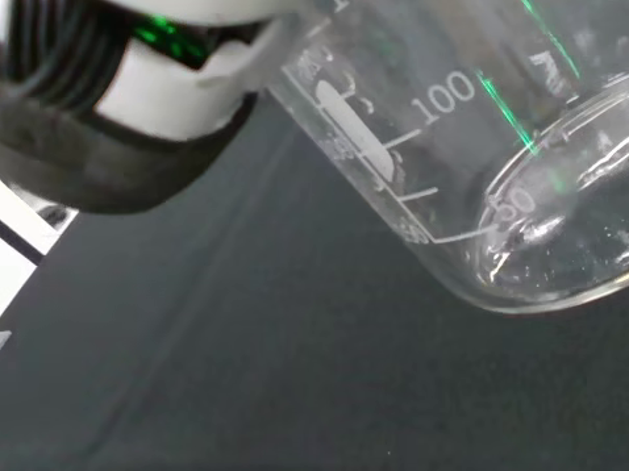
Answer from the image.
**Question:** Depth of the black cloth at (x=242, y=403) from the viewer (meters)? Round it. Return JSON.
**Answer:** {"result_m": 0.41}

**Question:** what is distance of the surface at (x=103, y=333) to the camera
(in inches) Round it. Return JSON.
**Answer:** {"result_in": 22}

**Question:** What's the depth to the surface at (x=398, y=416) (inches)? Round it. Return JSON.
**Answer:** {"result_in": 13}

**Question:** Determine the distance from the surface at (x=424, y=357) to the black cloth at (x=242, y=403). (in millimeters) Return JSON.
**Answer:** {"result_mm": 104}

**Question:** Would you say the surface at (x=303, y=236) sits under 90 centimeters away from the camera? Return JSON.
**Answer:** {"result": true}

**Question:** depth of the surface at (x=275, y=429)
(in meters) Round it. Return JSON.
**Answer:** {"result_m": 0.38}

